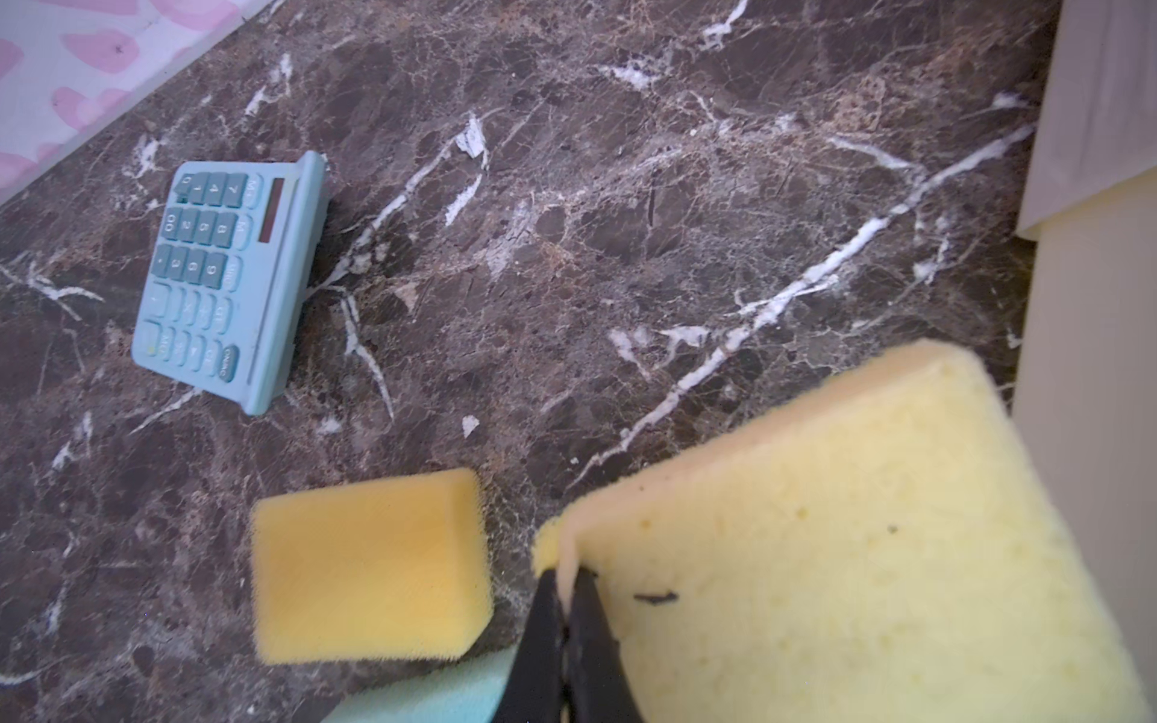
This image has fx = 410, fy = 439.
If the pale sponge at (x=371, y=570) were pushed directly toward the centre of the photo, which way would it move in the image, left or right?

right

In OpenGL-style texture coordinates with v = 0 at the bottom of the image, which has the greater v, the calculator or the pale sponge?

the calculator

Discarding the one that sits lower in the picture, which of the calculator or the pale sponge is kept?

the calculator

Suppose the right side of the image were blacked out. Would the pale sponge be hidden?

no

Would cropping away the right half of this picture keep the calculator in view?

yes

